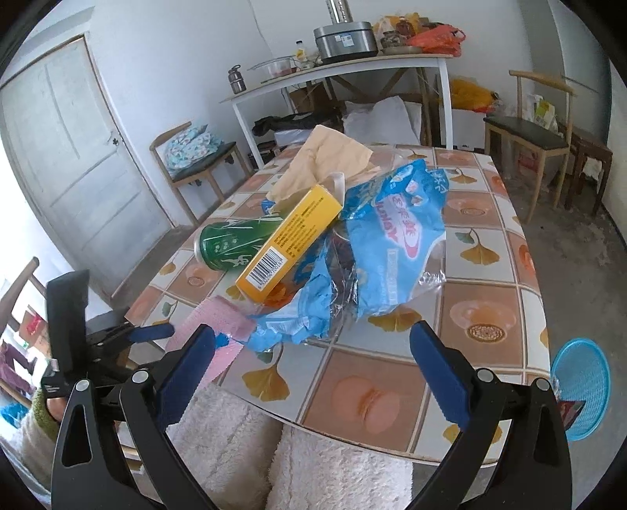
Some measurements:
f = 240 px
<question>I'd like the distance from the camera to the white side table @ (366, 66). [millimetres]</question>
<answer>739 millimetres</answer>
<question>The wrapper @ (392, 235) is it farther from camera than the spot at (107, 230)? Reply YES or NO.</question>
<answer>NO</answer>
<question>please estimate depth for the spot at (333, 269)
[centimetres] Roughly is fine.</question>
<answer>19 centimetres</answer>
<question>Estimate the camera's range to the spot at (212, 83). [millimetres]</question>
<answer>1525 millimetres</answer>
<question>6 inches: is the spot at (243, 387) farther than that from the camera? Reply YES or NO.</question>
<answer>YES</answer>
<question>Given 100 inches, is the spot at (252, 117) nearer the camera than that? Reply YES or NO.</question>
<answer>YES</answer>
